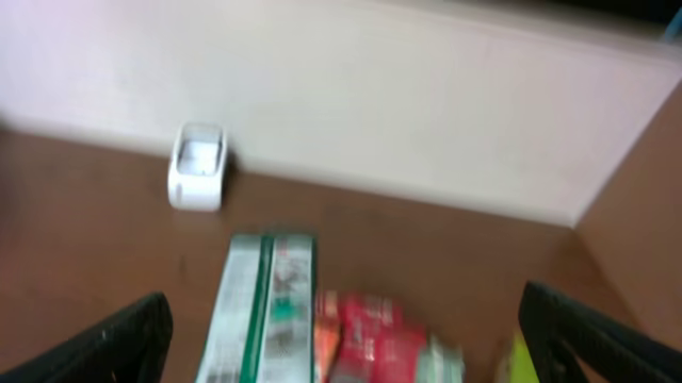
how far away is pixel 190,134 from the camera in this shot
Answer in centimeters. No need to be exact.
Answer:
Approx. 70 centimeters.
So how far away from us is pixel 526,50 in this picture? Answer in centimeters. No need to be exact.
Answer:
Approx. 56 centimeters.
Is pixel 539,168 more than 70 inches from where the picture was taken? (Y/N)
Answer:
N.
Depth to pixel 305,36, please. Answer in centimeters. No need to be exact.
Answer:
Approx. 57 centimeters.
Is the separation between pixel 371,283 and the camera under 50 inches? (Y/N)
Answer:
Y.
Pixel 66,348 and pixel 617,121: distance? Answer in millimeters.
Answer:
Approx. 810 millimeters.
